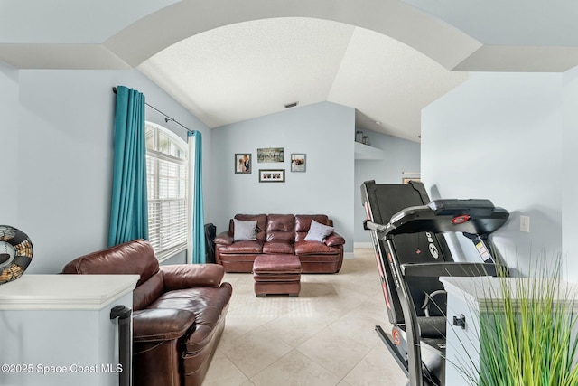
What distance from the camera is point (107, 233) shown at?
7.26 ft

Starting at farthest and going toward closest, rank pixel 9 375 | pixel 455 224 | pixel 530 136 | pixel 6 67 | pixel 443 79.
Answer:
pixel 443 79
pixel 530 136
pixel 455 224
pixel 6 67
pixel 9 375

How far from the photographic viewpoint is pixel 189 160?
4.00 meters

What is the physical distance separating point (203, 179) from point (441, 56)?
14.6 ft

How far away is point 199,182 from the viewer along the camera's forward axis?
4.11 meters

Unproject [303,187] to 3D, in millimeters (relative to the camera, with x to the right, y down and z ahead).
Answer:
(324, -118, 5238)

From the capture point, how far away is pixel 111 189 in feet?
7.43

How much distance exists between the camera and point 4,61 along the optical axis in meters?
1.12

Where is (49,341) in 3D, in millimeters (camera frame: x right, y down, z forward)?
(-921, 569, 924)

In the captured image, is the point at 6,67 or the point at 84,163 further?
the point at 84,163

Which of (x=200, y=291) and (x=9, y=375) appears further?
(x=200, y=291)

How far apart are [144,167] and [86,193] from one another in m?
0.68

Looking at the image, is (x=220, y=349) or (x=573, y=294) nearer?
(x=573, y=294)

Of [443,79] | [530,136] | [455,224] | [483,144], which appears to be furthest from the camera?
[443,79]

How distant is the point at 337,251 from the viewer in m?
4.14

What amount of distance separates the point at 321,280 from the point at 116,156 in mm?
3170

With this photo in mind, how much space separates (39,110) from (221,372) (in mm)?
2224

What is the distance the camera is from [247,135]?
17.3 feet

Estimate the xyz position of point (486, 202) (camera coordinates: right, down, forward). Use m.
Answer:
(1.28, 0.06, 1.56)

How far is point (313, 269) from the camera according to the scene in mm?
4152

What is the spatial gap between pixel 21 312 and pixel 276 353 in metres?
1.71

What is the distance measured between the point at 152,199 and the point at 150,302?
1.59 m

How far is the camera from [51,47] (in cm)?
102
